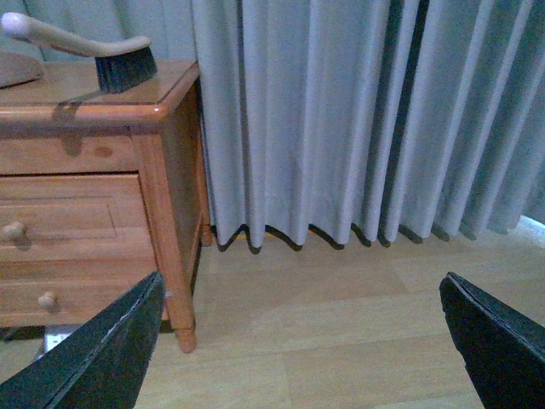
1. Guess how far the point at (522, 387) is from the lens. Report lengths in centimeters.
Somewhere near 7.2cm.
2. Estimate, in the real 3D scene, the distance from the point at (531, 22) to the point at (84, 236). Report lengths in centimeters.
About 98.0cm, straight-line.
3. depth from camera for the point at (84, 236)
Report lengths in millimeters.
Roughly 514mm from the viewpoint.
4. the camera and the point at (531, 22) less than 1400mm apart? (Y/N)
Y.
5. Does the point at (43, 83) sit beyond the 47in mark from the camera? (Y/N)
N.
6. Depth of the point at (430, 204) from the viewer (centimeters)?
87.3cm from the camera.
